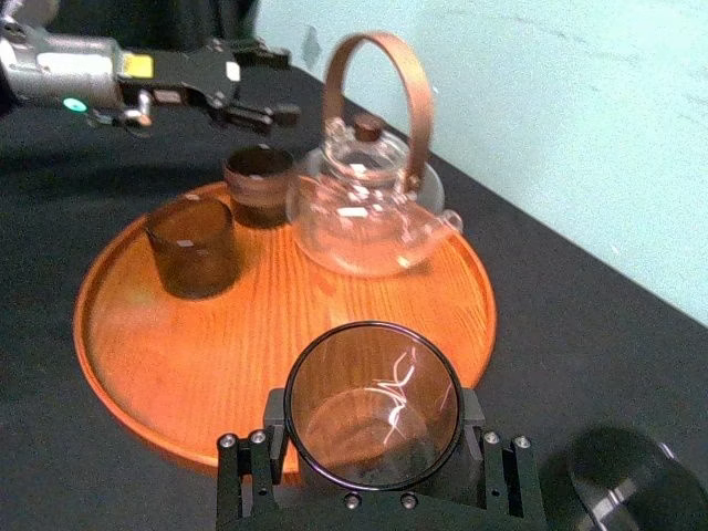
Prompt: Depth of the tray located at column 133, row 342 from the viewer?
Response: Depth: 31.9 centimeters.

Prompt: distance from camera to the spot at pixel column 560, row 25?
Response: Close to 40.4 centimeters.

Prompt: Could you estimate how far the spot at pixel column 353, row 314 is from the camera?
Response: It's roughly 35.6 centimeters from the lens.

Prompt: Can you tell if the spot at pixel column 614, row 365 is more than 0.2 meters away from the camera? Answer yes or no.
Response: Yes

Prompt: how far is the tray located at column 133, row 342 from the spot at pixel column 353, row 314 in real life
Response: About 16.7 centimeters.

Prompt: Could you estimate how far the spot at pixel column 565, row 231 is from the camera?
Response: Maybe 47.2 centimeters.

